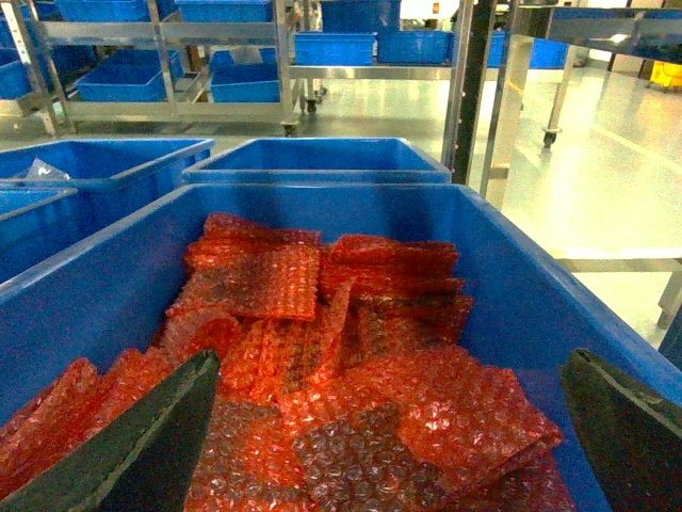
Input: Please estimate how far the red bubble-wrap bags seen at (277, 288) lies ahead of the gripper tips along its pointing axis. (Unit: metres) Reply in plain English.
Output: The approach depth from the fingertips to the red bubble-wrap bags seen at (277, 288) is about 0.257m.
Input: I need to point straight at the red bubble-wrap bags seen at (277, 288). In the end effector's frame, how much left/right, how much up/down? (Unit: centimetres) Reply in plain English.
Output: Aligning the claw with the red bubble-wrap bags seen at (277, 288) in the gripper frame takes 7.8cm left and 14.9cm down.
